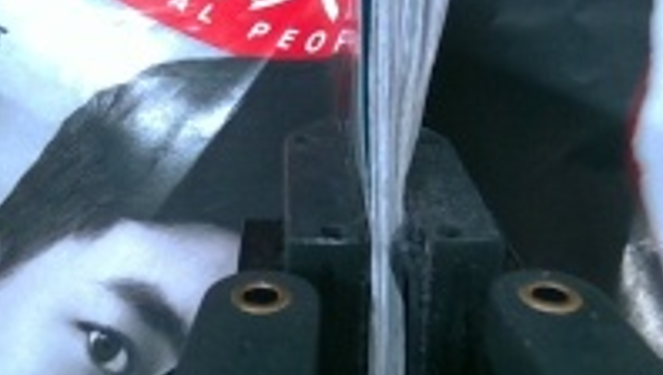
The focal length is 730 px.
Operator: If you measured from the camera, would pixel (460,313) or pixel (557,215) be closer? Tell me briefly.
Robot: That would be pixel (460,313).
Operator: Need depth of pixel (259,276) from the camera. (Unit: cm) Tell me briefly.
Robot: 7.6cm.
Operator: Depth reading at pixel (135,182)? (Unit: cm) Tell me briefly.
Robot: I'd estimate 17.6cm.
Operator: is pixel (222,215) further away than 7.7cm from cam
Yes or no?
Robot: Yes
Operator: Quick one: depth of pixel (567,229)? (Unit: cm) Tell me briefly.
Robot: It's 14.8cm away.
